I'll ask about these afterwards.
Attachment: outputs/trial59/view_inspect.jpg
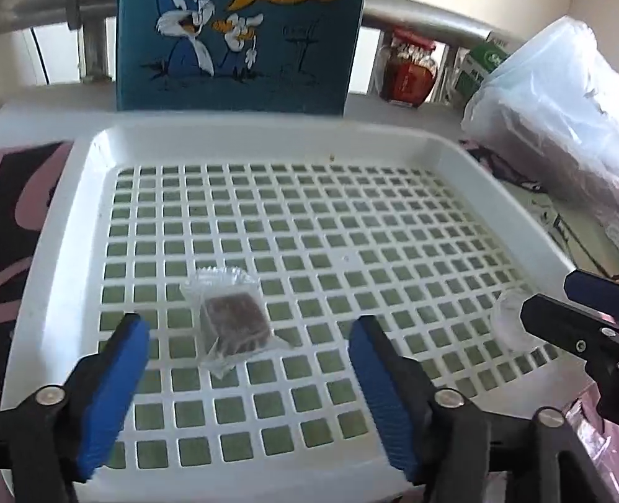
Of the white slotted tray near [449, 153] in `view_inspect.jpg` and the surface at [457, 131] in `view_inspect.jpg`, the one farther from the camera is the surface at [457, 131] in `view_inspect.jpg`.
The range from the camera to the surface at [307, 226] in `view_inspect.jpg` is twenty-three centimetres.
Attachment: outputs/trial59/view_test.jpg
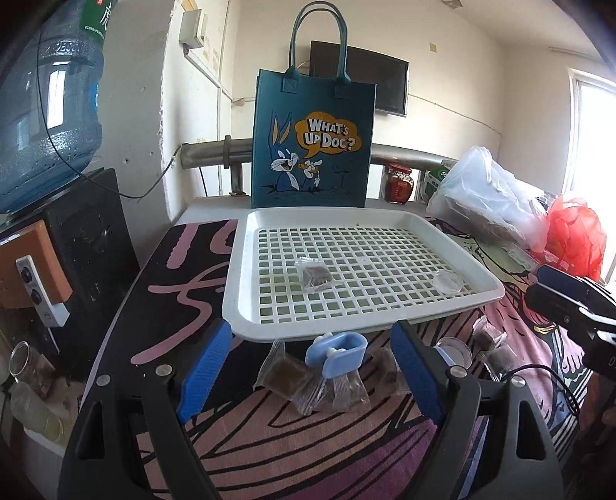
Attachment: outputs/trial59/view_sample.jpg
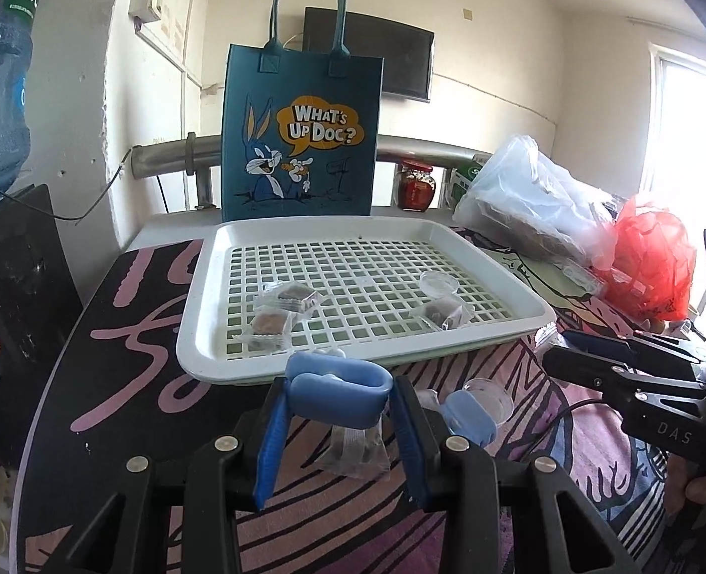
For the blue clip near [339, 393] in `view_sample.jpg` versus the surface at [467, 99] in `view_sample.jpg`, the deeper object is the surface at [467, 99] in `view_sample.jpg`.
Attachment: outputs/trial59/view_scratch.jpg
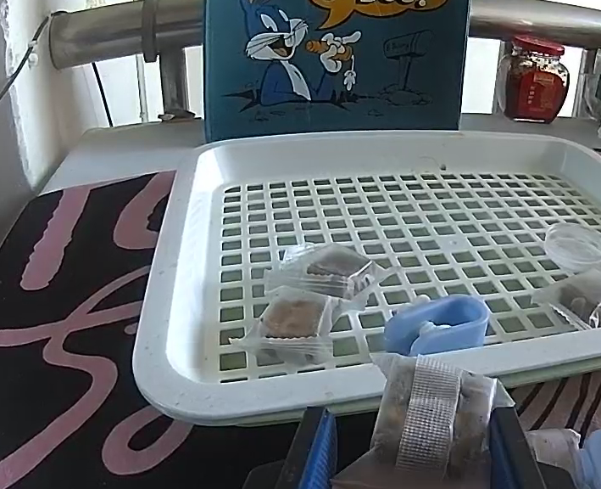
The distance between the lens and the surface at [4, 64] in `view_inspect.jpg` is thirty-three centimetres.
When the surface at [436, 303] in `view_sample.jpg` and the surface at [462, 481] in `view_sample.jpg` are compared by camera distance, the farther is the surface at [436, 303] in `view_sample.jpg`.
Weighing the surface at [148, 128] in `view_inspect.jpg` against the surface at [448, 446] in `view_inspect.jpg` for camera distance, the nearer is the surface at [448, 446] in `view_inspect.jpg`.
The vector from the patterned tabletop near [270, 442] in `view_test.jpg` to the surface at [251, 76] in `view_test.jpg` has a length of one hundred seventy-two centimetres.
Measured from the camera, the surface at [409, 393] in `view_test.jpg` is fifteen centimetres away.
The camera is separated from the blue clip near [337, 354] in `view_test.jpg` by fourteen centimetres.
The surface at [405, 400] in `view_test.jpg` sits fifteen centimetres from the camera.
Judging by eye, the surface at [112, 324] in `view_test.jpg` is eighteen centimetres from the camera.
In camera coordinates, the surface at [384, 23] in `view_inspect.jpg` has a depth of forty-seven centimetres.
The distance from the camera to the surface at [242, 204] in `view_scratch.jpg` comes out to thirty-four centimetres.
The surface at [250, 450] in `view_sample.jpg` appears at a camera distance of seven centimetres.
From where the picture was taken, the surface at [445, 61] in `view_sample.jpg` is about one hundred forty-seven centimetres away.
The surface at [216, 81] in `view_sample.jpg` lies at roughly one hundred seventeen centimetres from the camera.
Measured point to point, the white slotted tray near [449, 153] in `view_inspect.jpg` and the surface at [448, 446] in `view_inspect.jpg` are thirty centimetres apart.
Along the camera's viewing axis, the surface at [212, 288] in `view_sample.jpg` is twenty-four centimetres out.
